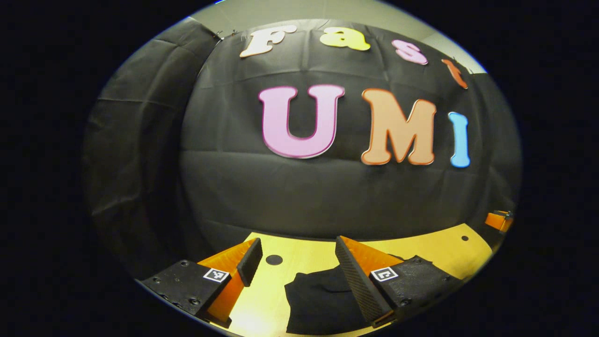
Guess how far pixel (344,93) is from the lens.
42.8 cm

Roughly how much farther back than pixel (357,123) is pixel (180,194)?
12.6 cm

How far does pixel (208,143) sit from pixel (357,123)?
58.5 cm

I'd like the distance from the camera to pixel (208,143).
53.4 cm

